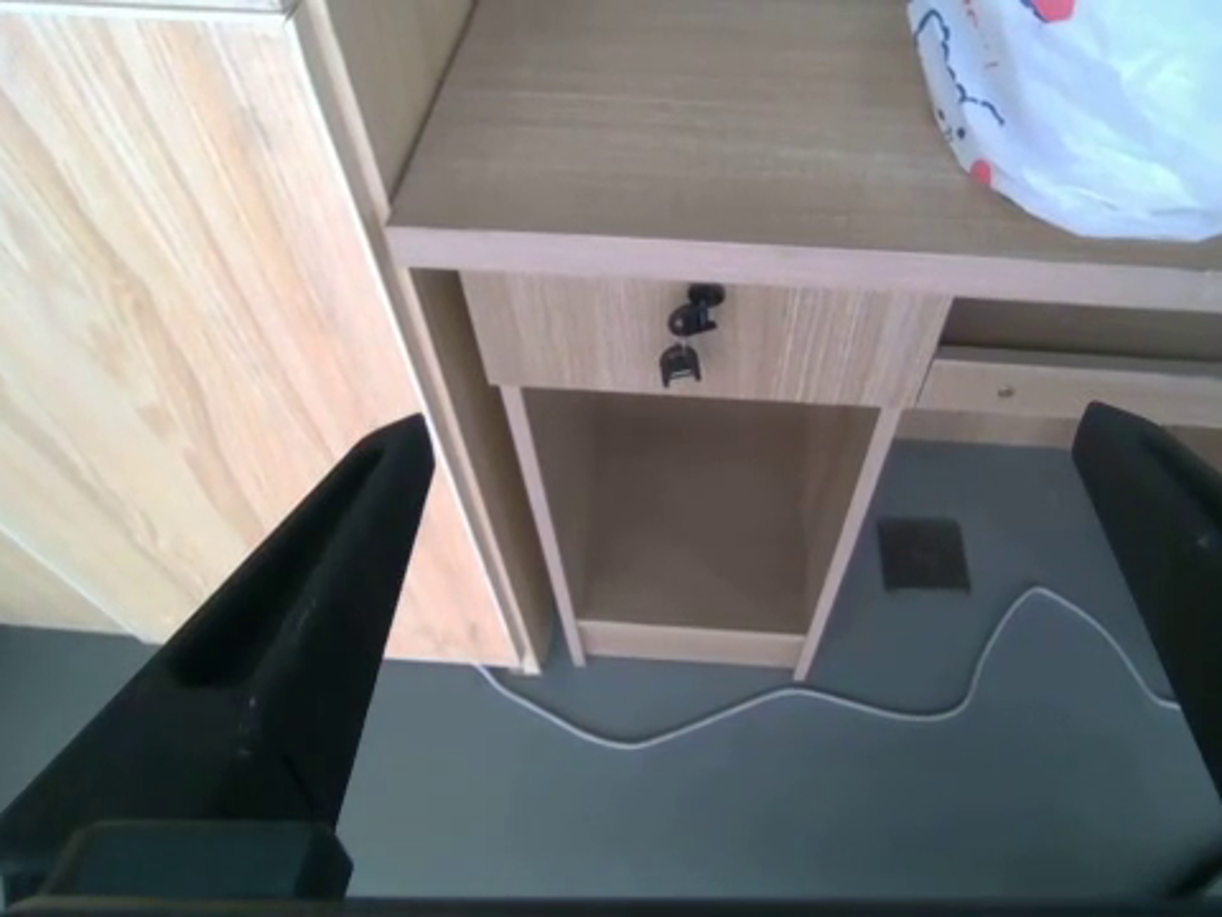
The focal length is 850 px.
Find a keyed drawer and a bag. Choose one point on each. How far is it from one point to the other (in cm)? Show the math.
Keyed drawer: at (805, 345), depth ≈ 50.3 cm
Bag: at (1157, 113), depth ≈ 36.6 cm
Offset in the image plane ≈ 15.5 cm
Depth offset = 50.3 − 36.6 = 13.7 cm
Straight-line distance = √(offset in the image plane² + depth offset²) = √(15.5² + 13.7²) = 20.7 cm
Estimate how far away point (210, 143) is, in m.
0.393
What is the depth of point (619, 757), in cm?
95.4
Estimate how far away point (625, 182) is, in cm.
45.1
